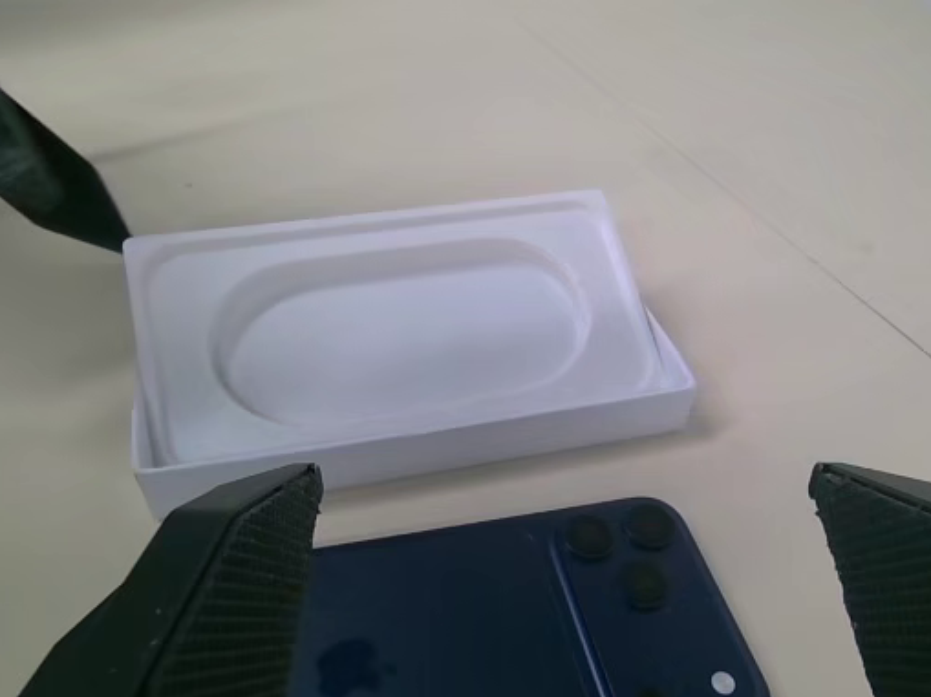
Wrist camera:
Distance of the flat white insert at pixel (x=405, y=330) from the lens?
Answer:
0.258 meters.
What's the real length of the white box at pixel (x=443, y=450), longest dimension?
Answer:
0.169 meters.
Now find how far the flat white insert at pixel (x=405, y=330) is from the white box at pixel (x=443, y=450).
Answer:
0.058 meters.
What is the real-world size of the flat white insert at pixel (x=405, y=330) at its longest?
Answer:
0.168 meters.
